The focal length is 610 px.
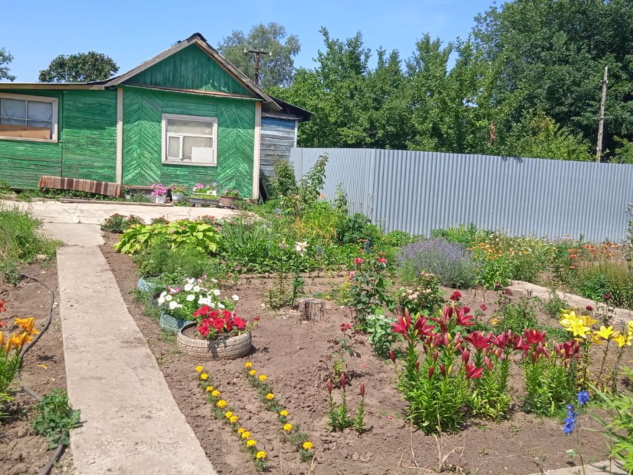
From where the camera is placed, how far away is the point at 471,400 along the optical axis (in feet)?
13.0

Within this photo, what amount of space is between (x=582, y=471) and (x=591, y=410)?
3.64 ft

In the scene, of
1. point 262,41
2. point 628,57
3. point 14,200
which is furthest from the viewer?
point 262,41

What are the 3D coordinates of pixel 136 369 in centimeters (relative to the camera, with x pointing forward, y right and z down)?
(459, -134, 98)

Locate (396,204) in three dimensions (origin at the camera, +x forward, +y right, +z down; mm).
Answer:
(12006, 1585, -646)

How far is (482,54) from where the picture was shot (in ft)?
66.0

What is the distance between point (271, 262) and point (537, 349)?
176 inches

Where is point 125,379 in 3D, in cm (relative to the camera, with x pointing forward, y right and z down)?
(438, -136, 101)

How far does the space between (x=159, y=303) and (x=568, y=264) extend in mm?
6217

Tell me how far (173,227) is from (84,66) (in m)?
33.7

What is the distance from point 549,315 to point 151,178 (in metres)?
10.8

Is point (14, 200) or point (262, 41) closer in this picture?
point (14, 200)

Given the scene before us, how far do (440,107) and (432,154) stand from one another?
914cm

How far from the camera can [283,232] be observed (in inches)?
382

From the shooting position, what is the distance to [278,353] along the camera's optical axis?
5059 millimetres

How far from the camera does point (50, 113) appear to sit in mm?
14396

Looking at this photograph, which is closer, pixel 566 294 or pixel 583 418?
pixel 583 418

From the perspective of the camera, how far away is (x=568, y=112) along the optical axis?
2949 centimetres

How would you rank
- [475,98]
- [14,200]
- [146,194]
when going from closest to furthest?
[14,200], [146,194], [475,98]

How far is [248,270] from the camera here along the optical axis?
799cm

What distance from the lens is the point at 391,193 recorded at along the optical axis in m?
12.0

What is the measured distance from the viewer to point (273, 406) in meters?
4.06

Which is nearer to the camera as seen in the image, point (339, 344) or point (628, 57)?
point (339, 344)
